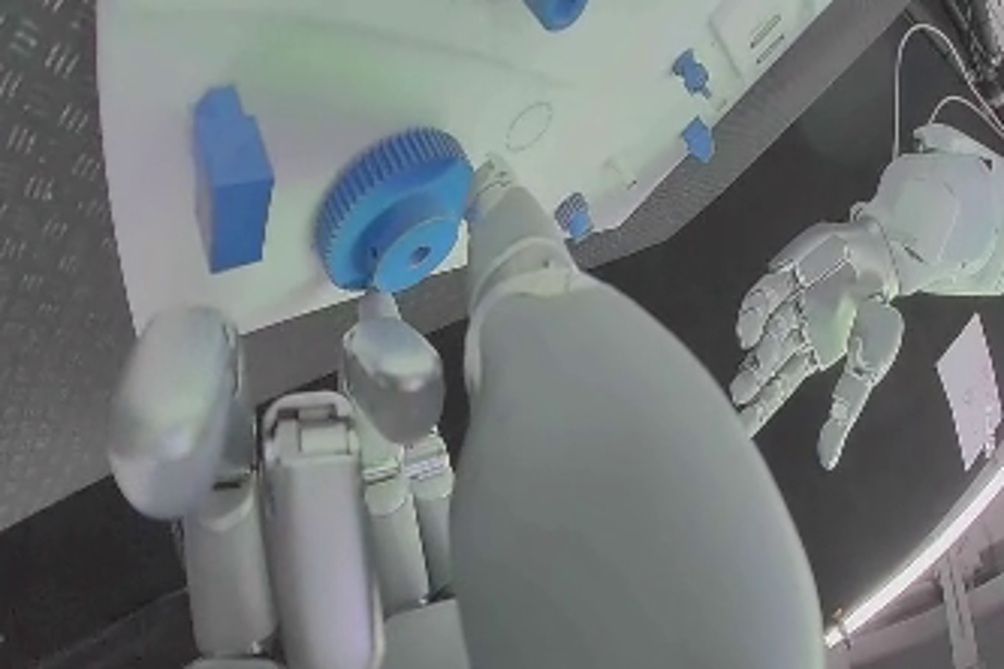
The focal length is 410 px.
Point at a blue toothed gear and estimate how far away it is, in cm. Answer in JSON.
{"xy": [393, 212], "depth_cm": 12.5}
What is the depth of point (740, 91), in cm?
27.9
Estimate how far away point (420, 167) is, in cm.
12.1
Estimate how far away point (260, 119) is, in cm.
8.2
